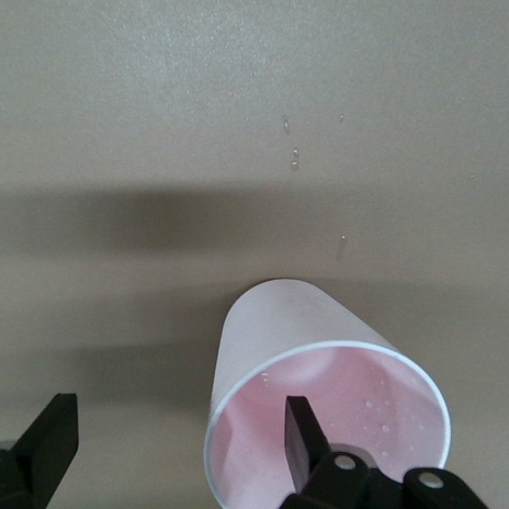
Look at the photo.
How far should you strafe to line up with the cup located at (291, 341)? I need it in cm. right: 3.6
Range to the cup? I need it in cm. 13.1
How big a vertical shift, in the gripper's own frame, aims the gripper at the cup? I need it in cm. up: 3.7
